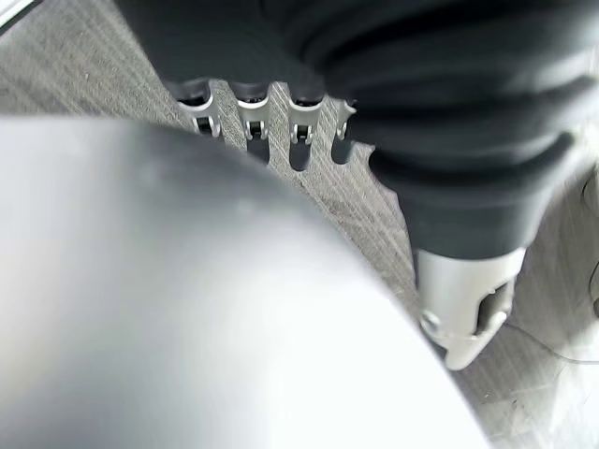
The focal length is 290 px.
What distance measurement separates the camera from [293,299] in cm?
7.7

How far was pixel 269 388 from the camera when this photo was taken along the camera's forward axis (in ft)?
0.258

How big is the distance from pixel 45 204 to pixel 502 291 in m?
0.176

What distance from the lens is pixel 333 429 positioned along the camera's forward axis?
0.264 ft

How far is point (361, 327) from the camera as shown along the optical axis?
0.080m

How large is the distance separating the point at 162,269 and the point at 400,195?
0.275ft

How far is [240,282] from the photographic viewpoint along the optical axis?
3.83 inches

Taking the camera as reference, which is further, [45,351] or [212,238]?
[212,238]

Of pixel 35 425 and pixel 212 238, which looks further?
pixel 212 238

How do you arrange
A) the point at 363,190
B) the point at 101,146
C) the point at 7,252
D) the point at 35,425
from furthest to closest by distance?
the point at 363,190
the point at 101,146
the point at 7,252
the point at 35,425

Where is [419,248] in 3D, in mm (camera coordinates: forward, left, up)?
(123, -48, -3)

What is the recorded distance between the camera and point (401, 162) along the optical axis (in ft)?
0.230

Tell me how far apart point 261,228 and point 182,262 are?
0.028 meters

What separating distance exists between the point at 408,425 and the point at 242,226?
0.087m

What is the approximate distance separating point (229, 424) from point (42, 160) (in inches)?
4.37

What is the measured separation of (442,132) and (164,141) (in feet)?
0.258

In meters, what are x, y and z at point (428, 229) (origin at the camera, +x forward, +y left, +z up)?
(0.113, -0.047, 0.005)

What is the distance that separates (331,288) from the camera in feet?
0.282

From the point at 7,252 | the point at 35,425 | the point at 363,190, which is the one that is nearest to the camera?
the point at 35,425

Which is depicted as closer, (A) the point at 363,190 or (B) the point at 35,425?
(B) the point at 35,425

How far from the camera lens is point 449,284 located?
5.01 inches

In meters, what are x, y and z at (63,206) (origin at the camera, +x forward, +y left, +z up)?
(0.094, 0.077, 0.011)

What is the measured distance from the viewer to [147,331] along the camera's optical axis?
0.070 metres
